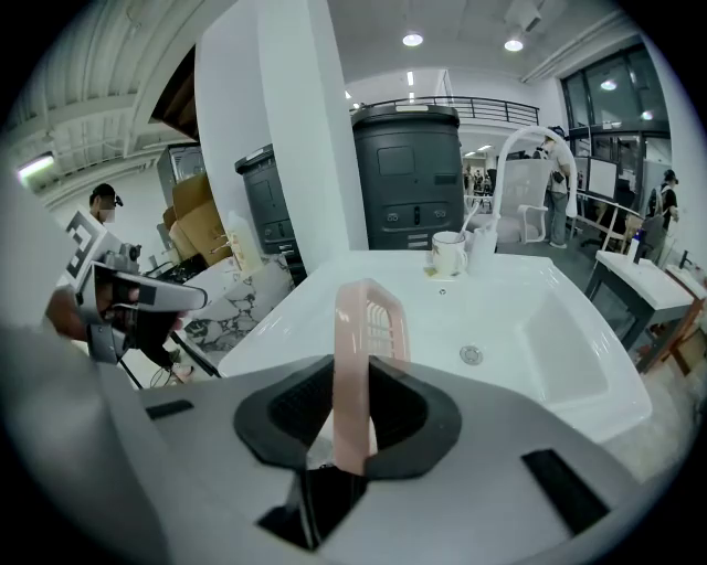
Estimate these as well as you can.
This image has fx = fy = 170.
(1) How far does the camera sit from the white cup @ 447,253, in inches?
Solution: 13.9 in
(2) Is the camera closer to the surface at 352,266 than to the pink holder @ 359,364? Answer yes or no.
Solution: no
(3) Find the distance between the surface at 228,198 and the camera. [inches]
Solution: 37.7 in
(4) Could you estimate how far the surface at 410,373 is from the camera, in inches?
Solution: 3.1 in
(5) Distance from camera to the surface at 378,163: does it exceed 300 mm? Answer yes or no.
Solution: yes
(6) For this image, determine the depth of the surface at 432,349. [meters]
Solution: 0.335 m
